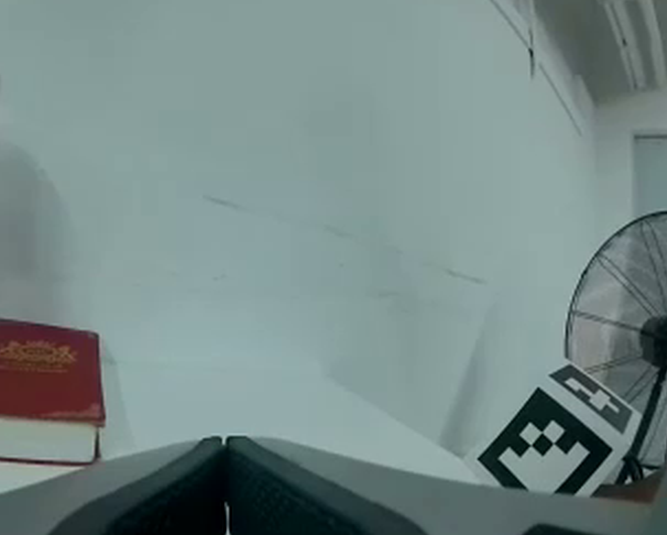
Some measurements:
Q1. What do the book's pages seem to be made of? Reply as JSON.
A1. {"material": "paper"}

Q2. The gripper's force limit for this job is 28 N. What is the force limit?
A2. The gripper's force limit is 28 N.

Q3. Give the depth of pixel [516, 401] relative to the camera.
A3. ~1.539 metres.

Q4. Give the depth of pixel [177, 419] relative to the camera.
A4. ~0.360 metres.

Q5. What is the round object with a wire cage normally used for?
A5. Moving air to cool people

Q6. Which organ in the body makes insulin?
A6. The pancreas

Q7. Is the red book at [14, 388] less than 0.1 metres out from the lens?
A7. Nope.

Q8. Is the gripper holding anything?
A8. No, the gripper doesn't appear to be holding anything.

